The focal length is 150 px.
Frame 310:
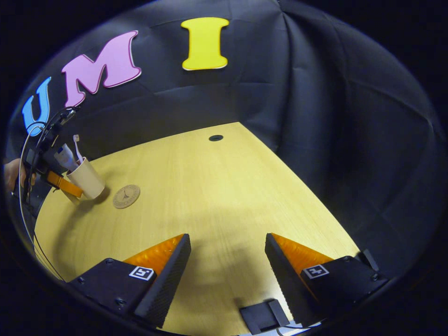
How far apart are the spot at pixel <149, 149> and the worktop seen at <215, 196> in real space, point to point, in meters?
~0.396 meters
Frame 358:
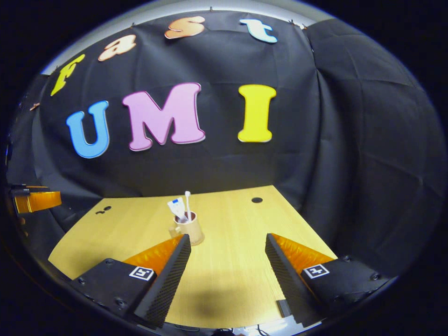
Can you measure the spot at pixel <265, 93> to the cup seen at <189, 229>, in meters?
~0.684 meters
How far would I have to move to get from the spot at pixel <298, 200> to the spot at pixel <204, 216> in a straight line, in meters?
~0.552 meters
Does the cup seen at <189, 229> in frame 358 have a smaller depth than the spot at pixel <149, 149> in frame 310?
yes
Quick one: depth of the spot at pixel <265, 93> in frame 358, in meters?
~0.584 meters
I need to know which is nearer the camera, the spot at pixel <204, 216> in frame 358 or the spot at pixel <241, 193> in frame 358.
the spot at pixel <204, 216> in frame 358
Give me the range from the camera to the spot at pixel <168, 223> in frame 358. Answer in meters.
~0.565 meters
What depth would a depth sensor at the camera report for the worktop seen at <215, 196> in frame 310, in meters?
~0.309 meters
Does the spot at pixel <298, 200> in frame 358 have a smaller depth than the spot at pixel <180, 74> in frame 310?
no
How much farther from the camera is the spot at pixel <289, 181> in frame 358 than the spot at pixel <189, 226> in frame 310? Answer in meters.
0.546 meters
